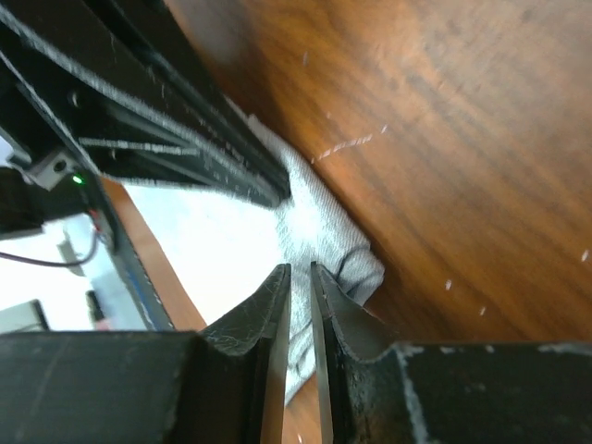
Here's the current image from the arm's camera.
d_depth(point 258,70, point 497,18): 0.07 m
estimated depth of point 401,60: 0.10 m
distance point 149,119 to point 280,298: 0.08 m
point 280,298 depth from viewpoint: 0.11 m
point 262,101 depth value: 0.16 m
